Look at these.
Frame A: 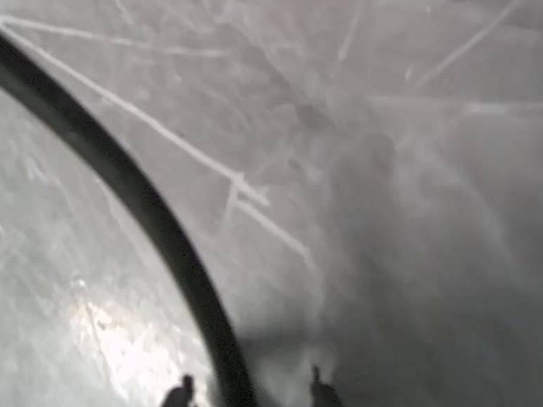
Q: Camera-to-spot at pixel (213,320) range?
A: Around 10.6 cm
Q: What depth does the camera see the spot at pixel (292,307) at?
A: Around 10.4 cm
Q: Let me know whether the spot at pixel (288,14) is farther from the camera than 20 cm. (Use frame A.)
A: No
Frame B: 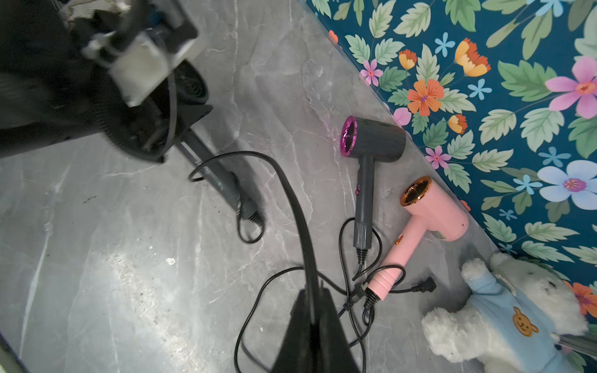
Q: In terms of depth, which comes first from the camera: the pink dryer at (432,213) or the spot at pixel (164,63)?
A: The spot at pixel (164,63)
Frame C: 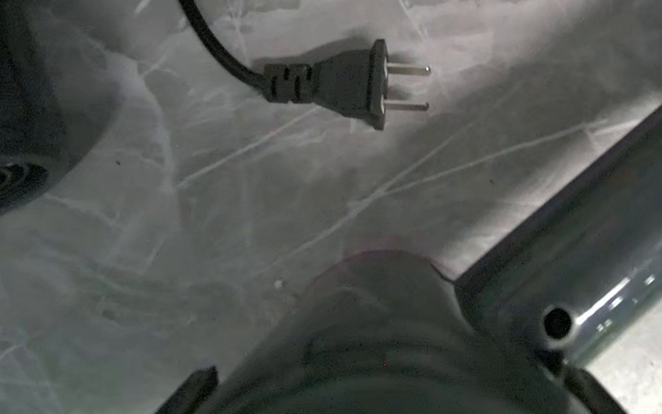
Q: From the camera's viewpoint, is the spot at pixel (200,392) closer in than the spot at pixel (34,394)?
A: Yes
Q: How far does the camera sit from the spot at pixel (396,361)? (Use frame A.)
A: Around 10.0 cm
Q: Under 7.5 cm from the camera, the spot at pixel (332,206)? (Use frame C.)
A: No
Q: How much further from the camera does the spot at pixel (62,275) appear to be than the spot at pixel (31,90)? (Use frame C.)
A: Around 3.1 cm
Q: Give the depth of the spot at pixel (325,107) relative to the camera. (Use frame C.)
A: Around 15.6 cm
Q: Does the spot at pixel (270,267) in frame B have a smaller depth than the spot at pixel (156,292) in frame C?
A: No
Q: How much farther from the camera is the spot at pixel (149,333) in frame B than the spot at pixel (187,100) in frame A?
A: 20.1 cm
